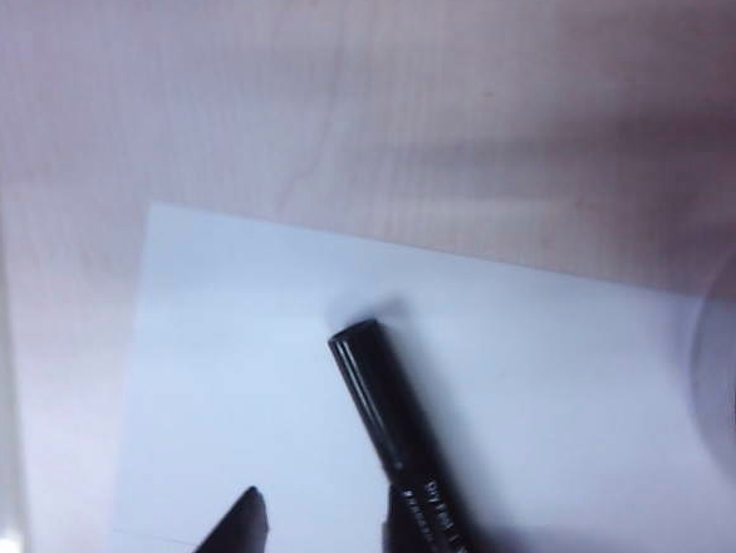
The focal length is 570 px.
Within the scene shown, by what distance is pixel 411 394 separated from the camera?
6.44 inches

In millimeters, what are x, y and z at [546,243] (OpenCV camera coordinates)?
(49, -9, 155)

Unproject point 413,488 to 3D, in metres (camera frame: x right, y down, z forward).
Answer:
(0.012, 0.058, 0.156)

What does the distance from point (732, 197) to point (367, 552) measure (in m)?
0.143

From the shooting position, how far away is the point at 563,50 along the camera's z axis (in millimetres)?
149

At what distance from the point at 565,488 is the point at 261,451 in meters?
0.089

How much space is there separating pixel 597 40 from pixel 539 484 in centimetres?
12.3

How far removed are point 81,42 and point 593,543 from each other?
0.665 ft

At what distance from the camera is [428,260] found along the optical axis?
159mm

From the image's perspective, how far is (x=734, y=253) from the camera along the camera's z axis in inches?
5.97

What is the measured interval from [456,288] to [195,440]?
0.292 feet

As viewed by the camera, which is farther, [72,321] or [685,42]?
[72,321]

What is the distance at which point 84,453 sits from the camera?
0.175 meters

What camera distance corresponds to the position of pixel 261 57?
155 mm

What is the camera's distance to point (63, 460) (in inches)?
6.92

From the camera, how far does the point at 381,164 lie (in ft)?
0.513

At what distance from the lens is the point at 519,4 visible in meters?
0.148

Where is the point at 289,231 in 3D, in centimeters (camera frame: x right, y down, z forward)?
(-2.2, -1.3, 16.1)

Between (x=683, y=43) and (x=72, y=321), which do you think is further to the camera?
(x=72, y=321)

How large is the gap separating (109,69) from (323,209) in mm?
70
